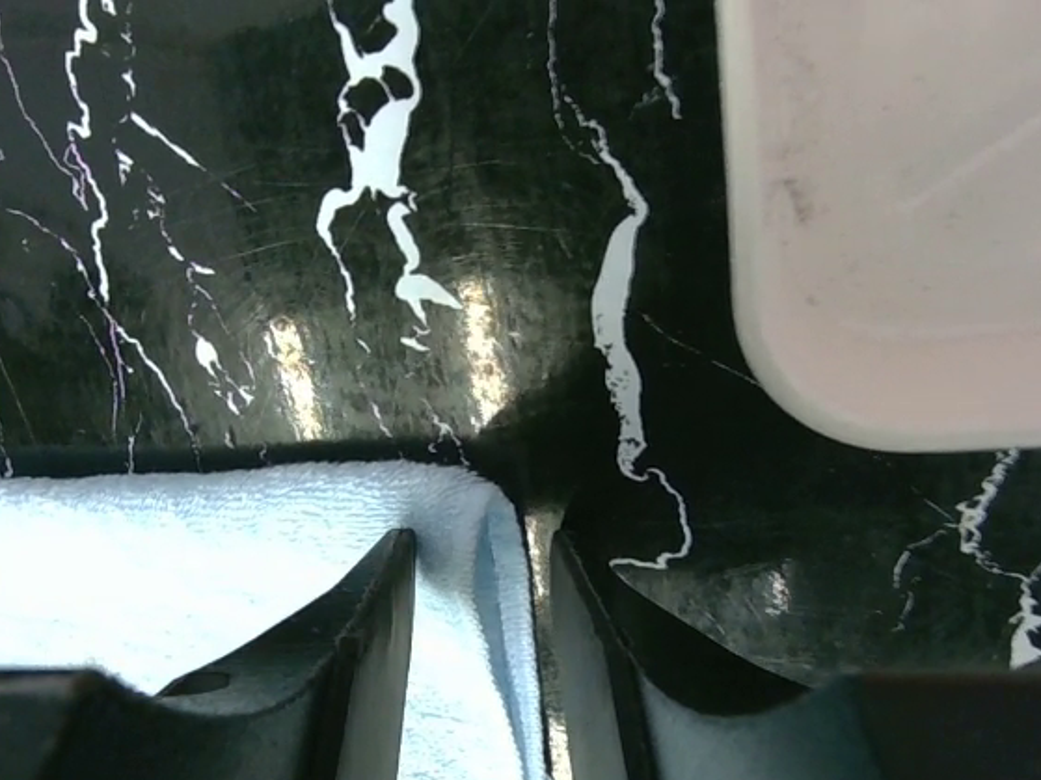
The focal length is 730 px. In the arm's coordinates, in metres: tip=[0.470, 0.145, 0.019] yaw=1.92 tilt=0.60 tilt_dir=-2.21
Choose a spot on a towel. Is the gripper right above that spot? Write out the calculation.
Towel: pixel (129, 576)
Where the gripper would land: (487, 541)
Gap right in the picture ≈ -0.101 m
Gap up in the picture ≈ -0.029 m
Picture right, in the arm's axes = (cos(yaw), sin(yaw)) = (cos(1.92), sin(1.92)) = (-0.342, 0.940)
Picture up, in the arm's axes = (-sin(yaw), cos(yaw)) = (-0.940, -0.342)
Move = gap right · picture right + gap up · picture up = -0.101 · (-0.342, 0.940) + (-0.029) · (-0.940, -0.342) = (0.062, -0.085) m
New position = tip + move = (0.470, 0.145) + (0.062, -0.085) = (0.532, 0.060) m
Length of the move = √(0.062² + (-0.085)²) = 0.105 m
Lined up (within 0.02 m)? 0.105 ≥ 0.02, so no
